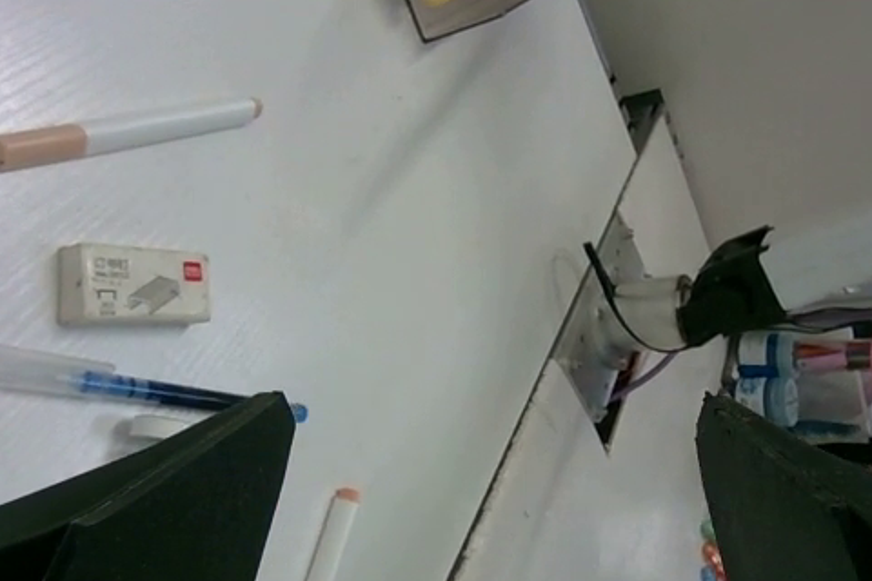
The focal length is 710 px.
Going sideways, which direction moves the gripper away from the white pen at (53, 144): right or left?
right
Left or right: which lateral move takes the gripper away from the blue pen at (9, 367)?
right
As seen in the frame, should the white pen at (53, 144) be carried up or down to reach the blue pen at (9, 367)?
down
